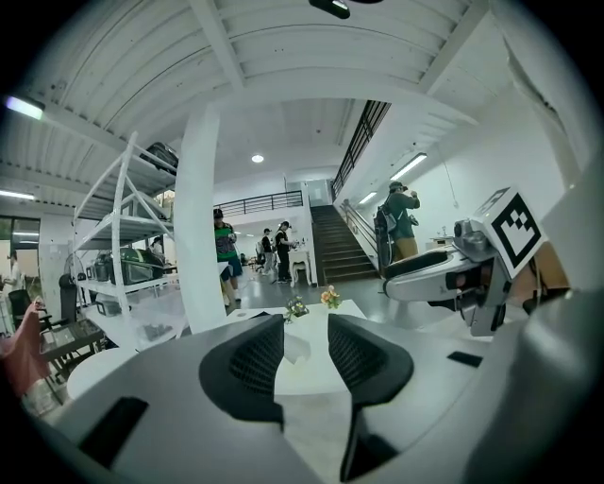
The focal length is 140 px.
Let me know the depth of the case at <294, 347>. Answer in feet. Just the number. 1.6
